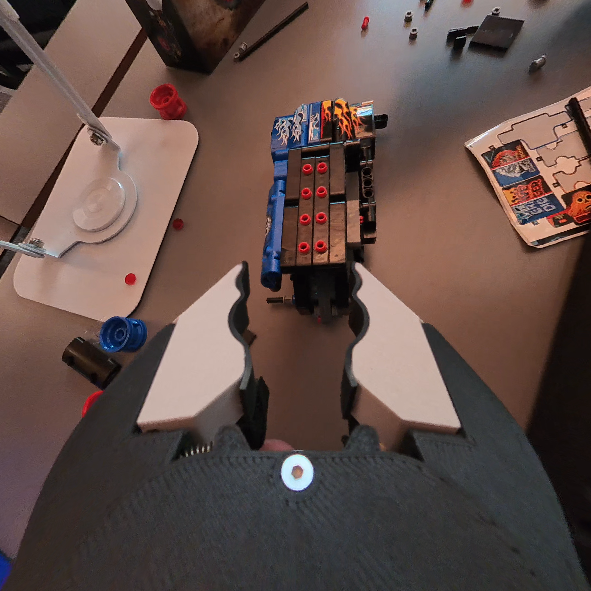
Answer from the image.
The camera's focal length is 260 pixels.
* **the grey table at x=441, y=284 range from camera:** 194 mm
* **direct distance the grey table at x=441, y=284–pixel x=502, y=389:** 79 mm
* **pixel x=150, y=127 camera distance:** 292 mm
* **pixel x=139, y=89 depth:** 315 mm
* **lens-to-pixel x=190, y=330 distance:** 89 mm
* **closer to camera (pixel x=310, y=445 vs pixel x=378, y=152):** Pixel x=310, y=445
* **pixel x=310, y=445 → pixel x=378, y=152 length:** 248 mm
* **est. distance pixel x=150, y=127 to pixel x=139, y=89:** 71 mm
